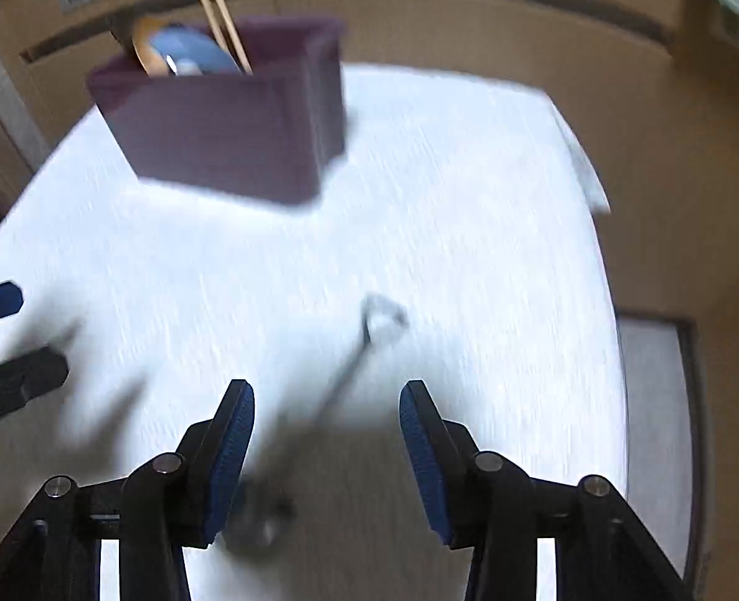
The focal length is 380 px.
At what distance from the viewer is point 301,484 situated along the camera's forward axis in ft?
0.521

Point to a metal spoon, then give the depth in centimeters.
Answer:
[346, 383], 18.5 centimeters

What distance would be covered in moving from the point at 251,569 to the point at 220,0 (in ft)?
1.116

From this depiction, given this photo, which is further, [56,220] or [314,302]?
[56,220]

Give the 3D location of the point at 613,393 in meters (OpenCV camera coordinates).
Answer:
(0.135, 0.051, 0.175)

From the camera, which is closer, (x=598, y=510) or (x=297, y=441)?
(x=598, y=510)

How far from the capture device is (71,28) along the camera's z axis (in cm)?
29.4

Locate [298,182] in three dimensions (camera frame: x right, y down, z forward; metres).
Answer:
(-0.043, -0.073, 0.227)

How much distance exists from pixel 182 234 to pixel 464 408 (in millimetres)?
208

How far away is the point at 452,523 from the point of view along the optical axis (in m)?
0.067

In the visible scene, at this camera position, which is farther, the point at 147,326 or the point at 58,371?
the point at 147,326

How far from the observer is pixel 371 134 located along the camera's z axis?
28.7 centimetres

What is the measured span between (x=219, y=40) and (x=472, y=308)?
24.2 centimetres

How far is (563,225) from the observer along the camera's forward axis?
23.6 cm

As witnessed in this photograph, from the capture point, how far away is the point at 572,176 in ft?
0.862

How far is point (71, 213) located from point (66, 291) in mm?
93

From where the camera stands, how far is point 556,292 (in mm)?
209

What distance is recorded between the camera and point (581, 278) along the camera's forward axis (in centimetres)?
21.4
